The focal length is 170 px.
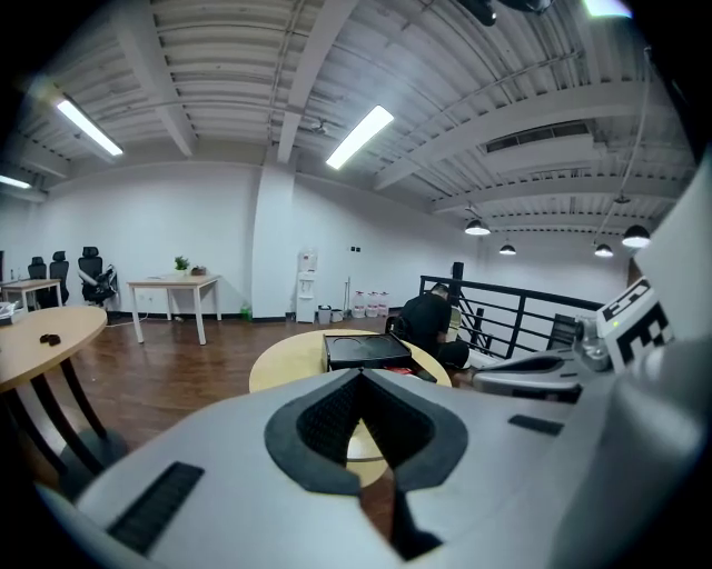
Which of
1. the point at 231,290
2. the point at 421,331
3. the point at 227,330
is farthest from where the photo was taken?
the point at 231,290

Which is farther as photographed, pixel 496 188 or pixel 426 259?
pixel 426 259

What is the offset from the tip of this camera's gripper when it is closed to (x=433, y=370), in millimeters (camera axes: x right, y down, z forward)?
(231, 213, 373)

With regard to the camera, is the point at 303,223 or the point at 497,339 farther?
the point at 303,223

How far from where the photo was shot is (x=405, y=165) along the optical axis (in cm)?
235.7

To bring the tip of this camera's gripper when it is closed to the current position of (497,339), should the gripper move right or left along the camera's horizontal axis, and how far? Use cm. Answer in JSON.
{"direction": "right", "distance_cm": 153.6}

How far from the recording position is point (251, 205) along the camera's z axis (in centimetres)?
230.8

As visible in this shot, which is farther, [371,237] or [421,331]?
[371,237]

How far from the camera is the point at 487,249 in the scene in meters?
5.00

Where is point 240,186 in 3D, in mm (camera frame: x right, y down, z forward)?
(-1918, -1664, 2148)

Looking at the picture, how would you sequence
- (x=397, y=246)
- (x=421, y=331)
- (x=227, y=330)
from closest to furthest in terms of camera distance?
(x=421, y=331) → (x=227, y=330) → (x=397, y=246)

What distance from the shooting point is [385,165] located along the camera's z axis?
2.68 meters

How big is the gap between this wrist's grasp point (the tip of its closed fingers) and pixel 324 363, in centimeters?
38.9

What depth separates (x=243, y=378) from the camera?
120.7 cm

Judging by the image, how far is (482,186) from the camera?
8.846ft

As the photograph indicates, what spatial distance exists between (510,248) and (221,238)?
6745mm

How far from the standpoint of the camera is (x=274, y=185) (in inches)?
88.92

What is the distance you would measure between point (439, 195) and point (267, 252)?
3892mm

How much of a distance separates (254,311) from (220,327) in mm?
568

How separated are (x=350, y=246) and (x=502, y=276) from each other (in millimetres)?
5184

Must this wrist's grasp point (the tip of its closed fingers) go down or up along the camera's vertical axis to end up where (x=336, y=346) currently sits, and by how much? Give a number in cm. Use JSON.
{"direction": "down", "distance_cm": 11.5}

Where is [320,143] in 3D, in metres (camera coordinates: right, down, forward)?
(-0.617, -2.352, 2.198)

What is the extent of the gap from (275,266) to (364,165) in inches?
96.37

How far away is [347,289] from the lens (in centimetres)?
332.7

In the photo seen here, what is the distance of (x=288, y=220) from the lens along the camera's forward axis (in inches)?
97.42

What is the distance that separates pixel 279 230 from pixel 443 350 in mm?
2712

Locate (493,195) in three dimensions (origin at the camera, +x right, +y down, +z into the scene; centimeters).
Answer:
(271.7, -189.1, 259.8)
